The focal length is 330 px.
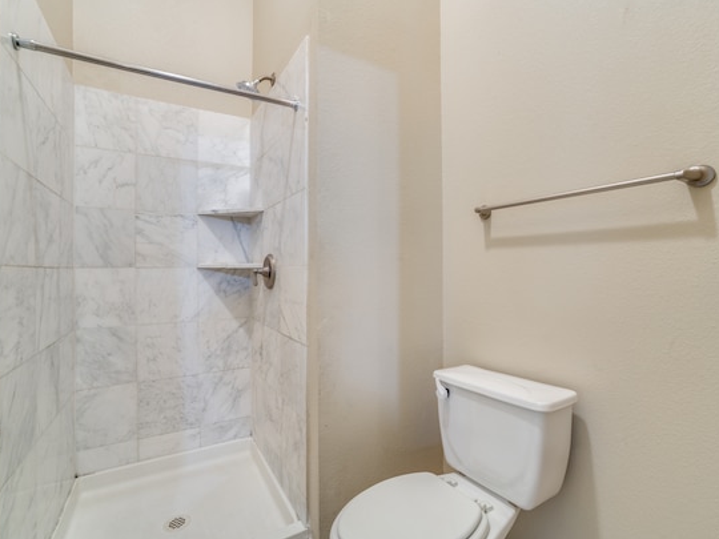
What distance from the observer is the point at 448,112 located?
1.39 metres

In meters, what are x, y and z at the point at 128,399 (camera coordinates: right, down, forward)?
(-1.15, 0.65, 1.62)

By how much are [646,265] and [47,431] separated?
1.91 m

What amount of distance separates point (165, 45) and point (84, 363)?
1.69 m

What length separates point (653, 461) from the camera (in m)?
0.81

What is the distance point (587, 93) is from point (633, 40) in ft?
0.44

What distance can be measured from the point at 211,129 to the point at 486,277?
5.38 ft

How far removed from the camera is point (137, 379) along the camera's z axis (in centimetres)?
164

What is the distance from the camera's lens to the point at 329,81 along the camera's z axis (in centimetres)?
117

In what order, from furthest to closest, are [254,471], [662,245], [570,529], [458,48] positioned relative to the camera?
[254,471], [458,48], [570,529], [662,245]

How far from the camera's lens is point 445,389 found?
1.10 metres

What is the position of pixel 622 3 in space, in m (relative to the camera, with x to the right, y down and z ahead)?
(0.67, -0.68, 0.86)

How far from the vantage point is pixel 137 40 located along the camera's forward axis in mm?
1693

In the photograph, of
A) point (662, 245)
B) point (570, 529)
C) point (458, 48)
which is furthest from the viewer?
point (458, 48)

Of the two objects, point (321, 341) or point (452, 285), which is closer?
point (321, 341)

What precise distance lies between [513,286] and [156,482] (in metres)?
1.89

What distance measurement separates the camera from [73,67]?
153cm

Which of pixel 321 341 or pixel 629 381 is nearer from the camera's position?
pixel 629 381

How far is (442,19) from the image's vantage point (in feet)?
4.62

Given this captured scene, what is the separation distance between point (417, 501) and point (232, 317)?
134cm

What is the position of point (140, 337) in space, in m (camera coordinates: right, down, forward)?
(-1.12, 0.35, 1.65)

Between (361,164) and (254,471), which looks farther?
(254,471)

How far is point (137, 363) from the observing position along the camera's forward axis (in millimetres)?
1639
